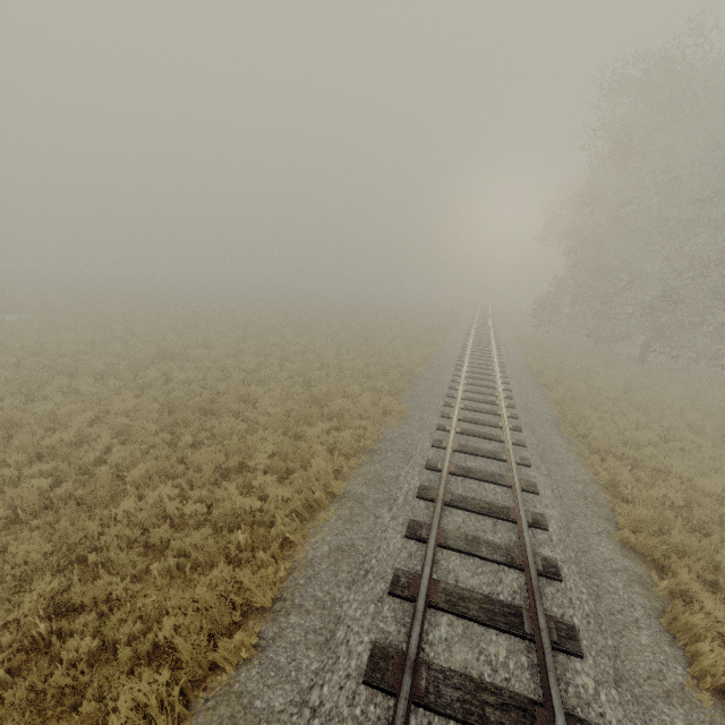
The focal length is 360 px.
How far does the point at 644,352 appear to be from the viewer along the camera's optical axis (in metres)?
24.1

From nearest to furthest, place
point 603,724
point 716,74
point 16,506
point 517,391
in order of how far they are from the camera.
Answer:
1. point 603,724
2. point 16,506
3. point 517,391
4. point 716,74

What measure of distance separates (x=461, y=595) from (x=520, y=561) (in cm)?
136

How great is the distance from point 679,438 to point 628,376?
939 cm

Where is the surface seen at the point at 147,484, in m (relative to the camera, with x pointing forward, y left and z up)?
(7.77, 4.60, -2.61)

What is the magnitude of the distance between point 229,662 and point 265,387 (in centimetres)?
1071

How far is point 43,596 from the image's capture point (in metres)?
4.98

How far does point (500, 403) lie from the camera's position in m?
13.3

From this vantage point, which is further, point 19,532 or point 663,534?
point 663,534

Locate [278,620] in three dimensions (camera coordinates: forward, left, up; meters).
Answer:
(4.86, 1.13, -3.46)

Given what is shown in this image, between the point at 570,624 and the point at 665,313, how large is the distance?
23.0 metres

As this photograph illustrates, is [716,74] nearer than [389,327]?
Yes

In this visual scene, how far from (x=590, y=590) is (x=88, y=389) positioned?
14557mm

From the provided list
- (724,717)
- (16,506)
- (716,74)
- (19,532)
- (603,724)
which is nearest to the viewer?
(603,724)

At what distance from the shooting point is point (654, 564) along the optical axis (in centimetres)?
692

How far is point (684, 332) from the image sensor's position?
20641 mm

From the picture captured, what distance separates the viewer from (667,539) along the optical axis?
7719mm

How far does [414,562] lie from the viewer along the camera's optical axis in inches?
228

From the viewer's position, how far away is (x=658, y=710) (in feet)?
13.6

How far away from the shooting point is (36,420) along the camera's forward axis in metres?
10.1

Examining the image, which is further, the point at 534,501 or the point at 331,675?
the point at 534,501

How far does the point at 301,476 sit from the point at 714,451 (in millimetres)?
13370
